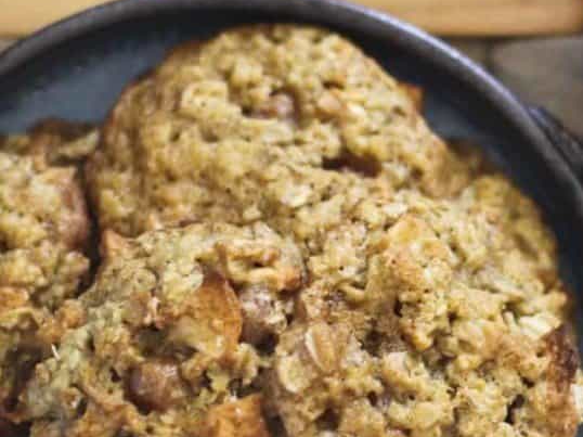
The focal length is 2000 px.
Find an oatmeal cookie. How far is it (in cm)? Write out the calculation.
Position in the image: (263, 133)
Endpoints: (94, 153), (423, 120)
Span in the image = √((423 - 94)² + (153 - 120)²) = 331 px
Actual span ≈ 7.1 cm
Depth = focal length × actual span / span in the image = 2000 × 7.1 / 331 = 42.9 cm
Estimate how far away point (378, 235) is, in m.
0.405
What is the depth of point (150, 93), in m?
0.438
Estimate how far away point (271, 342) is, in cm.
40.0
